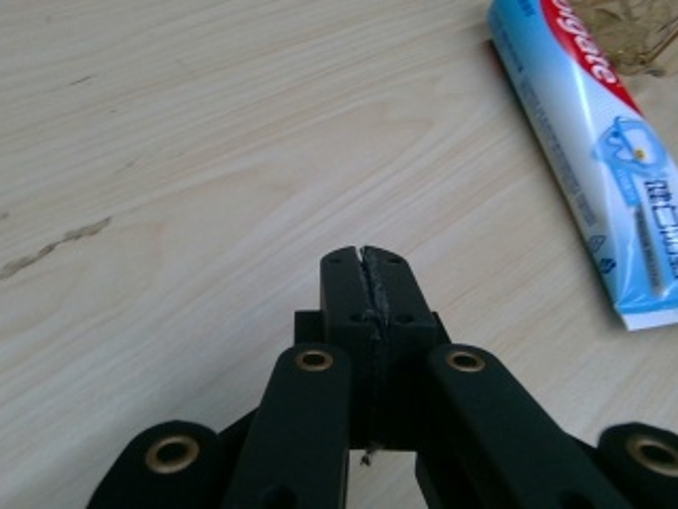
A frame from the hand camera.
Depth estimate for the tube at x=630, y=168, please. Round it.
19 cm
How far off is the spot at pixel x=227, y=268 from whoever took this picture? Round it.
17 cm
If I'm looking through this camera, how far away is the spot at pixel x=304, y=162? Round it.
20 cm
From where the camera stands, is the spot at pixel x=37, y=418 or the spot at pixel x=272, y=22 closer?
The spot at pixel x=37, y=418
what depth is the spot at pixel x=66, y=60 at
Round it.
21 cm
